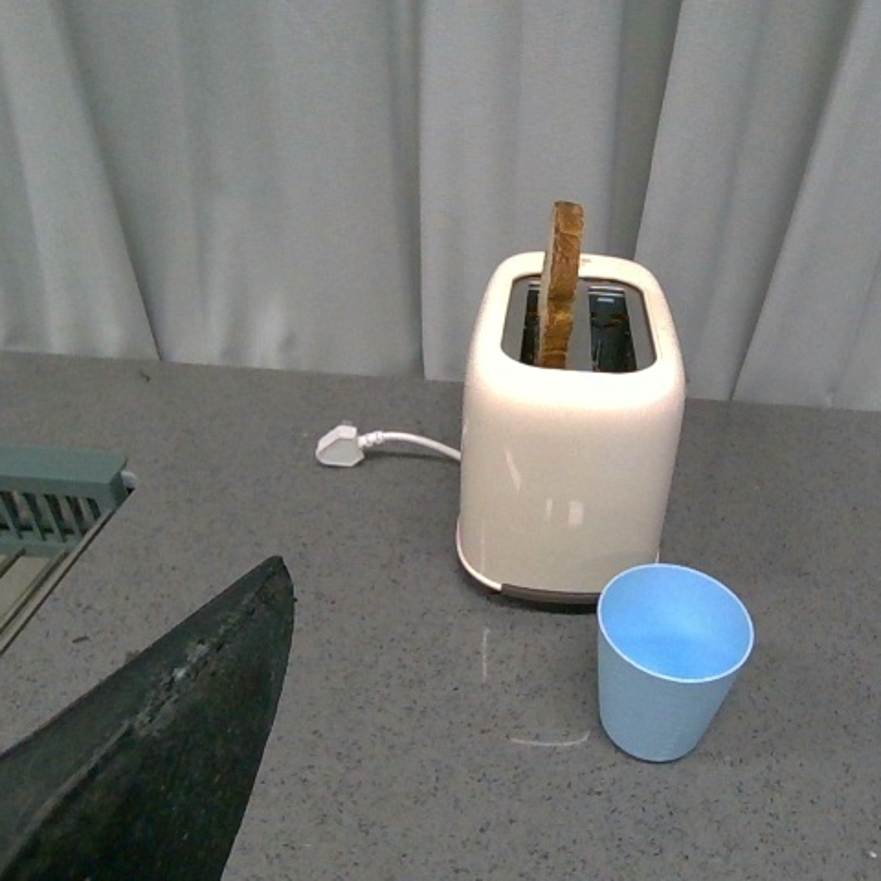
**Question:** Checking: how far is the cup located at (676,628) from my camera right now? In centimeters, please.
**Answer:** 41.1 centimeters

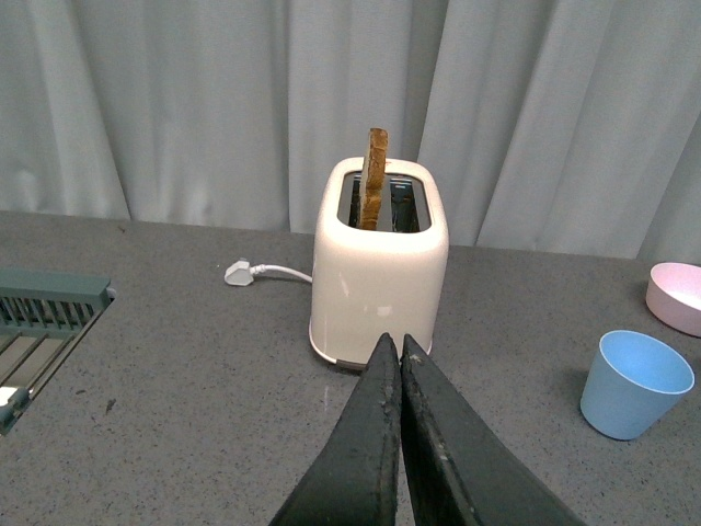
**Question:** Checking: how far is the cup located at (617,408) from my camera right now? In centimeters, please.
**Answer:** 39.3 centimeters

